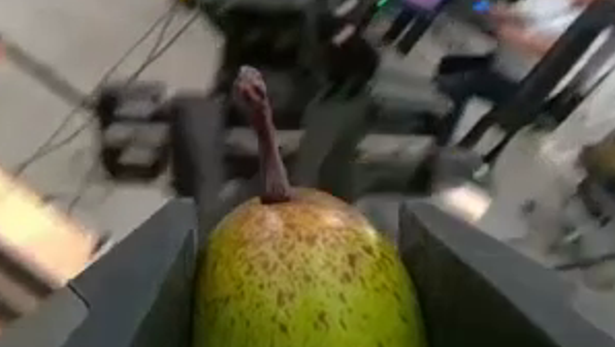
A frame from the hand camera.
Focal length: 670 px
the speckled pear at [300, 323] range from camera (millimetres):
85
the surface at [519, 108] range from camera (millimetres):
3262
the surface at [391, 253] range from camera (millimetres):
99
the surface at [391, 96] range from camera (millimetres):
345
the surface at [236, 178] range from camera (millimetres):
356
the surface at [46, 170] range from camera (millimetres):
2144
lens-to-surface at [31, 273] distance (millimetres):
717
